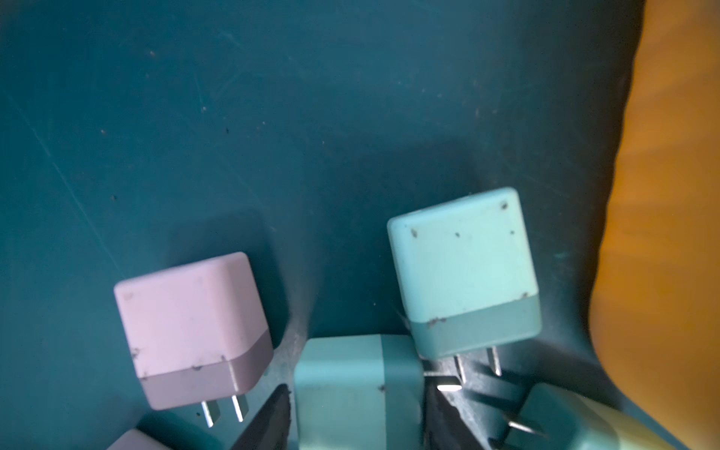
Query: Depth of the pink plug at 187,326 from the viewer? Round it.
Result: 9 centimetres
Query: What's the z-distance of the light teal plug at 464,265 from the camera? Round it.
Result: 8 centimetres
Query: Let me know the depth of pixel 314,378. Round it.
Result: 8 centimetres
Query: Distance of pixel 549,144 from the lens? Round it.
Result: 9 centimetres
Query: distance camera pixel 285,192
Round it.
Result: 10 centimetres
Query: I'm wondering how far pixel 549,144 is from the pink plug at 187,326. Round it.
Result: 14 centimetres
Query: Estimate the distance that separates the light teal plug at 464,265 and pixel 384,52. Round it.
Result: 8 centimetres
